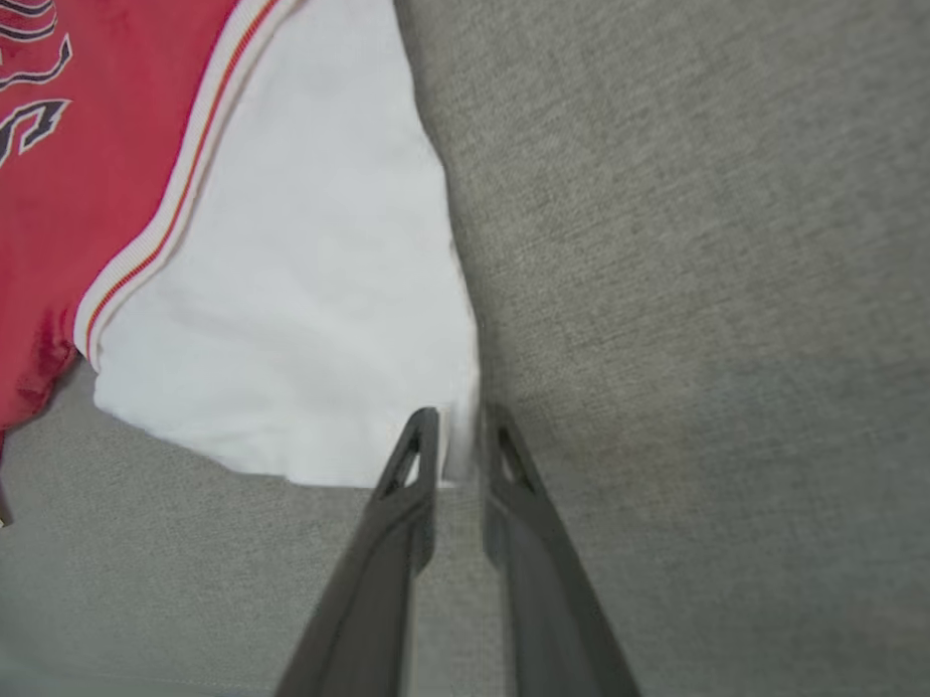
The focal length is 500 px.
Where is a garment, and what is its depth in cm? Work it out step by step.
Location: (296, 333)
Edge pixels: (256, 68), (296, 481)
Span in the image = sqrt((296 - 256)^2 + (481 - 68)^2) = 415 px
Real span: about 12.1 cm
Distance = focal length * real span / span in the image = 500 * 12.1 / 415 = 14.6 cm
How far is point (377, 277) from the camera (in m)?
0.13
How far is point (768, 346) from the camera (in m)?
0.09
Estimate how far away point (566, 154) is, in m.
0.11
